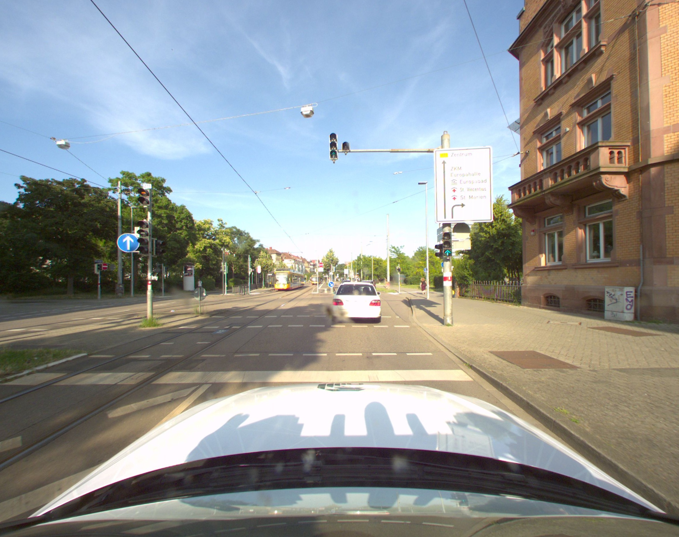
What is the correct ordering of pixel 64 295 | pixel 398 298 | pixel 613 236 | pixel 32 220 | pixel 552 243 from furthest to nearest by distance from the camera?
pixel 64 295, pixel 32 220, pixel 398 298, pixel 552 243, pixel 613 236

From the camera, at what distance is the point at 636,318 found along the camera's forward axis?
8.64 metres

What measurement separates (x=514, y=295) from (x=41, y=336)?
18.5 metres

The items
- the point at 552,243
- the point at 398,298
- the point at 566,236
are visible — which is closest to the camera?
the point at 566,236

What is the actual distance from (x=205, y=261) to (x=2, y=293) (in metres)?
22.6

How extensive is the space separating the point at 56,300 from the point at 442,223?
32.7 meters

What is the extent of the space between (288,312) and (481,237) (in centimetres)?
3323

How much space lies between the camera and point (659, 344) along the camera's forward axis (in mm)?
5810

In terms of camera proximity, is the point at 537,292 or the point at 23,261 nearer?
the point at 537,292

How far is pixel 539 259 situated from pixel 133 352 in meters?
15.3

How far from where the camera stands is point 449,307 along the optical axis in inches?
568

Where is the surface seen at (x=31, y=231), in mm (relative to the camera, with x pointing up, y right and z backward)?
(3095, -26261, -23777)

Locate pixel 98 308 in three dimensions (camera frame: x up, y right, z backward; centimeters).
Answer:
(-235, -1419, -1632)

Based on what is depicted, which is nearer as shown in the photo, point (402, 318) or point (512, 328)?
point (512, 328)

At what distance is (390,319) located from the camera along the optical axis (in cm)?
1104

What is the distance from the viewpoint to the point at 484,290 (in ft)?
57.8

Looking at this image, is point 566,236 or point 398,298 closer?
point 566,236

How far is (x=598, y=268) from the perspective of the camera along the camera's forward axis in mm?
9995

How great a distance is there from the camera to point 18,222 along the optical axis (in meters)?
27.2

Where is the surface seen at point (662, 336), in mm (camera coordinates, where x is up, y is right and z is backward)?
(-1543, 7414, -6519)

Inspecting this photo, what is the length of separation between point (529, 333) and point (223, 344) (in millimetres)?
7769

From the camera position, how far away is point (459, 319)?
10.3 meters

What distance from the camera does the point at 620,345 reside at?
5.82m
